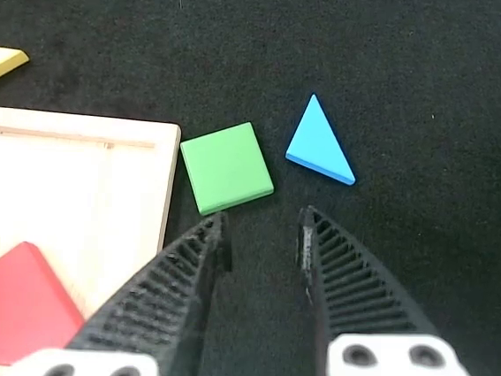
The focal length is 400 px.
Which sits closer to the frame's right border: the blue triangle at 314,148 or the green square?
The blue triangle
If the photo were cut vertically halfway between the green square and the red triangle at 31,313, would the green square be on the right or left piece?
Right
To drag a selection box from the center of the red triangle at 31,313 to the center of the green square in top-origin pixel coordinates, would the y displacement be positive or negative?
Negative
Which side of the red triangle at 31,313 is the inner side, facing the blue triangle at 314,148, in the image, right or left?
Right
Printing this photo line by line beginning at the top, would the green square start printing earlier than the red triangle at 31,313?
Yes
